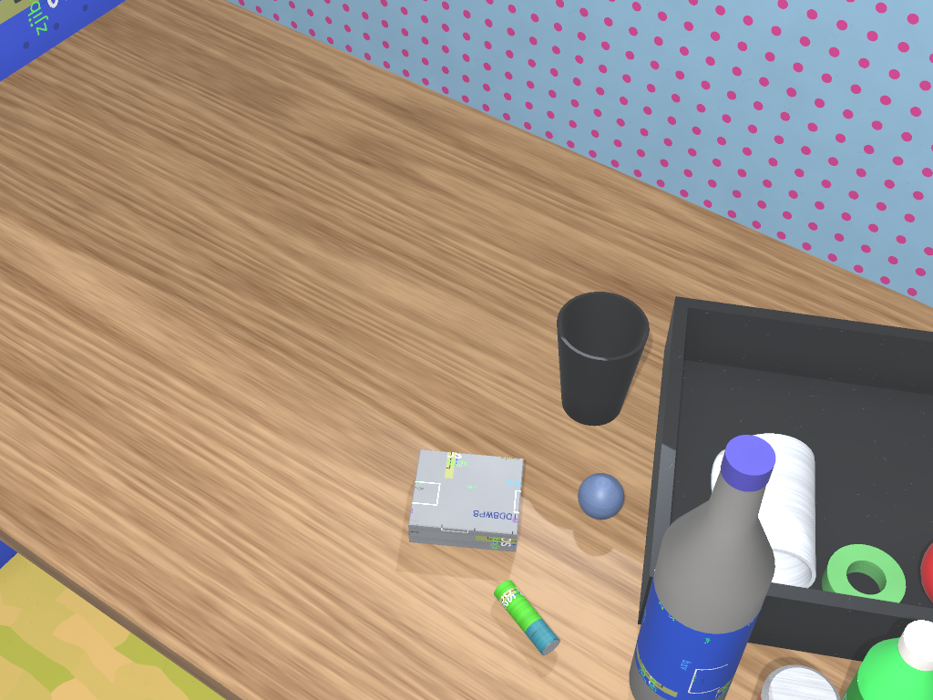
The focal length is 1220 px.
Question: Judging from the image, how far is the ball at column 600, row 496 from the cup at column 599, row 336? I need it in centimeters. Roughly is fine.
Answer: 16 centimetres

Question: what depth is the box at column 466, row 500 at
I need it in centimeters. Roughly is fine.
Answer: 103 centimetres

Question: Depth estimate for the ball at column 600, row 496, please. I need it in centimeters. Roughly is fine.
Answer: 103 centimetres

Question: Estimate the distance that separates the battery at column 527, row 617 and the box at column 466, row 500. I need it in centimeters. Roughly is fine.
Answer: 11 centimetres

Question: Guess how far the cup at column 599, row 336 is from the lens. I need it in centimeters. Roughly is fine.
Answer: 112 centimetres

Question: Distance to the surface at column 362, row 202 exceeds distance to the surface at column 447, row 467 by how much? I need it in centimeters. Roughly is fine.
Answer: 26 centimetres

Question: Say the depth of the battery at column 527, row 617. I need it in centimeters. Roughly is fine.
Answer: 97 centimetres

